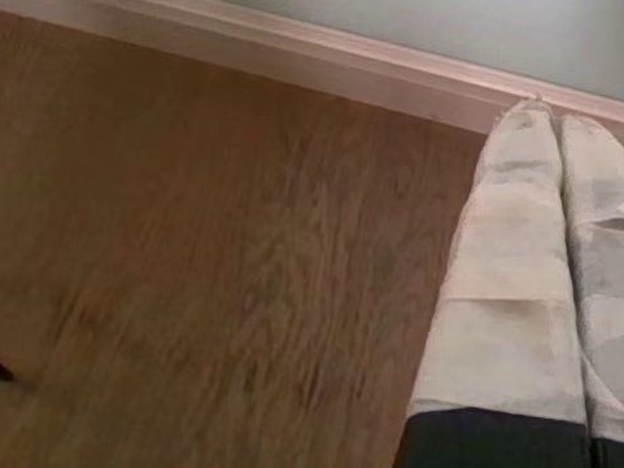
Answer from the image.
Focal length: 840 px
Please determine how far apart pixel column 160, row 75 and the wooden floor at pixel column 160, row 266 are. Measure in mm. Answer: 196 millimetres.
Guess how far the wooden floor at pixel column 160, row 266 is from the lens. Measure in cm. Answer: 77.6 centimetres.
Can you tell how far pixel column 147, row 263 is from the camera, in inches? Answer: 30.6 inches.
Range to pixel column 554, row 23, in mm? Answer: 622 millimetres.
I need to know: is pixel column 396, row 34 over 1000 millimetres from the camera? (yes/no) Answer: No.
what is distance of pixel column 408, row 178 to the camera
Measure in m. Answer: 0.779 metres.
